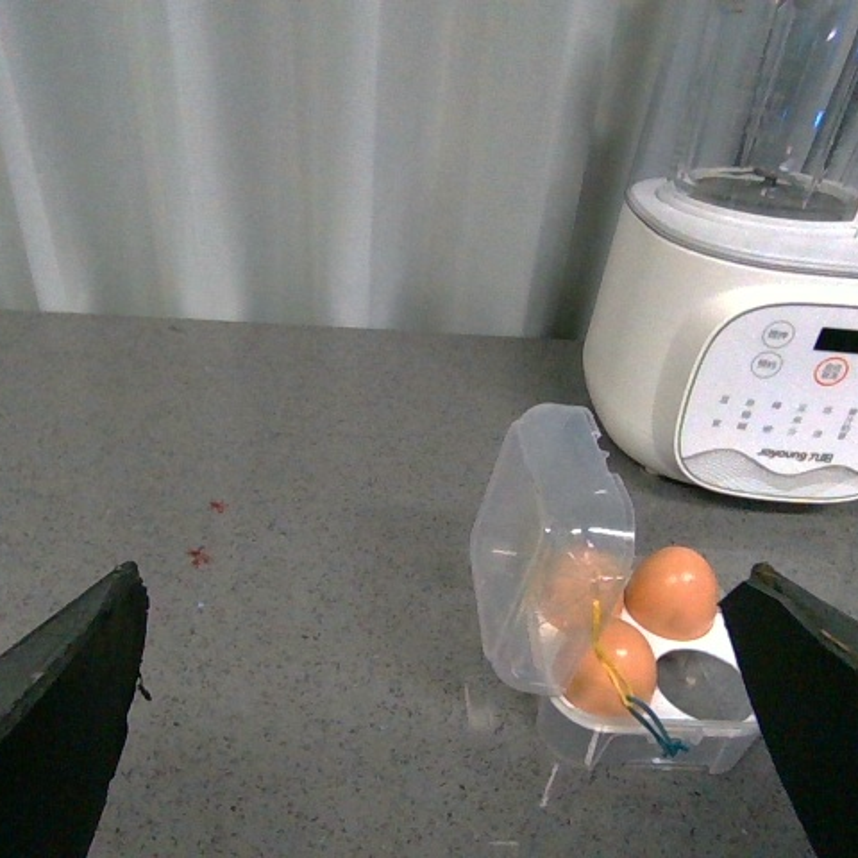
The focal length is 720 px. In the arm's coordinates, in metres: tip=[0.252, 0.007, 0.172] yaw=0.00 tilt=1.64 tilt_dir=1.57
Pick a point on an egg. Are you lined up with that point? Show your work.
Egg: pixel (672, 588)
Where the gripper would land if it went straight down: below the image
Gap right in the image ≈ 0.135 m
Gap up in the image ≈ 0.184 m
Image right, in the arm's axes = (cos(yaw), sin(yaw)) = (cos(0.00), sin(0.00)) = (1.000, 0.000)
Image up, in the arm's axes = (-sin(yaw), cos(yaw)) = (0.000, 1.000)
Move = gap right × image right + gap up × image up = 0.135 × (1.000, 0.000) + 0.184 × (0.000, 1.000) = (0.135, 0.184) m
Target = tip + move = (0.252, 0.007) + (0.135, 0.184) = (0.387, 0.191) m
Length of the move = √(0.135² + 0.184²) = 0.228 m
Lined up (within 0.02 m)? 0.228 ≥ 0.02, so no
